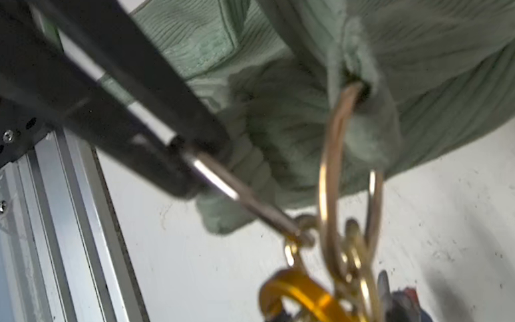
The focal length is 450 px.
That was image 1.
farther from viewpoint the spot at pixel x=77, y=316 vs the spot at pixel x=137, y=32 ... spot at pixel x=77, y=316
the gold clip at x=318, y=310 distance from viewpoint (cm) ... 8
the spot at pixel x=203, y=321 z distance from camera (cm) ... 30
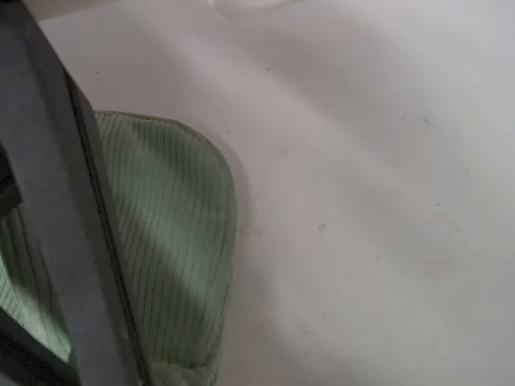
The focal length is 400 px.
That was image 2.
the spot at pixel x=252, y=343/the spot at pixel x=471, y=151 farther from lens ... spot at pixel x=471, y=151
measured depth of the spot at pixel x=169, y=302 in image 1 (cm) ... 31
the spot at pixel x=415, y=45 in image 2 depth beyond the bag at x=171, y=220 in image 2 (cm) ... 10
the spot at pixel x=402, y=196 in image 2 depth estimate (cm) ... 24
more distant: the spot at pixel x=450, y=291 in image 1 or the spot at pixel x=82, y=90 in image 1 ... spot at pixel x=450, y=291 in image 1
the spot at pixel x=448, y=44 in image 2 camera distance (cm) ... 29
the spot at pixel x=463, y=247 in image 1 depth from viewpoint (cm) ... 23
